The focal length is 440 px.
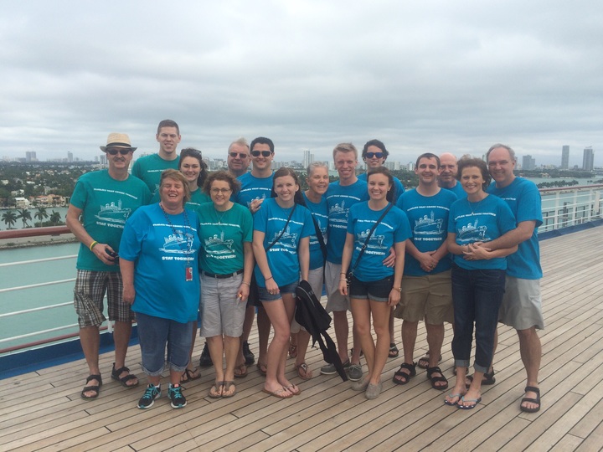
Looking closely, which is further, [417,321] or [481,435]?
[417,321]

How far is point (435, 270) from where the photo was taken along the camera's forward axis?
2.81 m

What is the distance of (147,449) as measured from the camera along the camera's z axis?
2.15 meters

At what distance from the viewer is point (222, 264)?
262cm

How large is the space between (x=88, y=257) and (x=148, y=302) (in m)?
0.56

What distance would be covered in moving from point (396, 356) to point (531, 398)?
39.3 inches

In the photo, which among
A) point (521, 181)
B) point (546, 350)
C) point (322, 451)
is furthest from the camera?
point (546, 350)

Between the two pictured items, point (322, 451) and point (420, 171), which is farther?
point (420, 171)

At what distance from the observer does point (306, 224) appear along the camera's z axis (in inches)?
108

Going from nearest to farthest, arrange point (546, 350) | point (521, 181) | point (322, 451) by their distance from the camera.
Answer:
point (322, 451)
point (521, 181)
point (546, 350)

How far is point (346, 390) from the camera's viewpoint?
2803 mm

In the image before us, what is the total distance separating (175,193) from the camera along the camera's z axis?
246cm

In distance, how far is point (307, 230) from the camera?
2.74 meters

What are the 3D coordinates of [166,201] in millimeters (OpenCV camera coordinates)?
(-768, -140, 2482)

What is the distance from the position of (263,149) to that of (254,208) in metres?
0.43

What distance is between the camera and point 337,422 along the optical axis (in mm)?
2410

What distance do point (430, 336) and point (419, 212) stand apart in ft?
2.73

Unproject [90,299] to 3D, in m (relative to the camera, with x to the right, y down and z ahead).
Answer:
(-1.31, 0.45, 2.71)

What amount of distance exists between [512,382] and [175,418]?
7.05ft

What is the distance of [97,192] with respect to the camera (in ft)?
8.70

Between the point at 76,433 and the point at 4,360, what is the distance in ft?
3.95

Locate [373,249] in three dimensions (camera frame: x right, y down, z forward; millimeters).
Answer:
(438, 144, 2641)

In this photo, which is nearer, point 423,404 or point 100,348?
point 423,404
